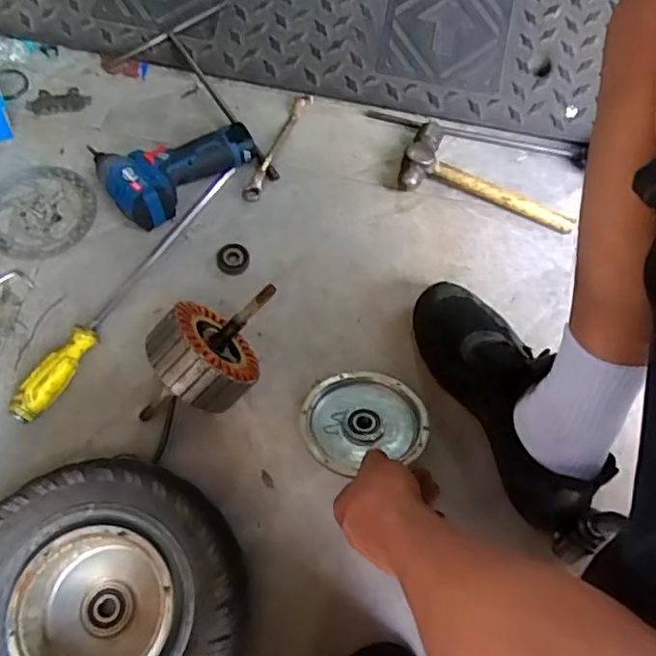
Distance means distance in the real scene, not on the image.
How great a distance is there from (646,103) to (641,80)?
16mm

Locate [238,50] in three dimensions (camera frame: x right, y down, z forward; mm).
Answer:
(-127, -396, 856)

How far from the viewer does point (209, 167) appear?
749mm

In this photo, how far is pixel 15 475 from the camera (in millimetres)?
625

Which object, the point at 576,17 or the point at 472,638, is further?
the point at 576,17

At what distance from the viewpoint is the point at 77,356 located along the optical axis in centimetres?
65.2

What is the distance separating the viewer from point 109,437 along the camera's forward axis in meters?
0.65

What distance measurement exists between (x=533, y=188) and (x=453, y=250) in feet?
0.54

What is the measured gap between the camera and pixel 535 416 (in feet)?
1.84

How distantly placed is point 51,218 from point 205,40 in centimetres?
34.1

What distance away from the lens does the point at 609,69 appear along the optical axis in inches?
16.81

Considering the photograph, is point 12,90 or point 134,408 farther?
point 12,90

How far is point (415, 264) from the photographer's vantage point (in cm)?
74.8

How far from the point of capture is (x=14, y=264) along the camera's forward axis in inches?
28.36

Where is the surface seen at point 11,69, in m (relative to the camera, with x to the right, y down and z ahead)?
(-0.445, -0.362, 0.842)

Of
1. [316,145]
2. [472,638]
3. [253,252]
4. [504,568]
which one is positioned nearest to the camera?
[472,638]

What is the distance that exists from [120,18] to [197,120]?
19.4cm

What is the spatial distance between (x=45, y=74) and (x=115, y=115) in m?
0.12

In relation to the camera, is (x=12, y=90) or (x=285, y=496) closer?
(x=285, y=496)

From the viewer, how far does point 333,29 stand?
0.86 m

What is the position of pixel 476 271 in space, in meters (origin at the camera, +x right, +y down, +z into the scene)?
(0.185, -0.071, 0.751)

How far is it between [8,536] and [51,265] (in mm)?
325

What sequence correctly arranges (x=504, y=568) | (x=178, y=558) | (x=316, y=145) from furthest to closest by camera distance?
(x=316, y=145) → (x=178, y=558) → (x=504, y=568)
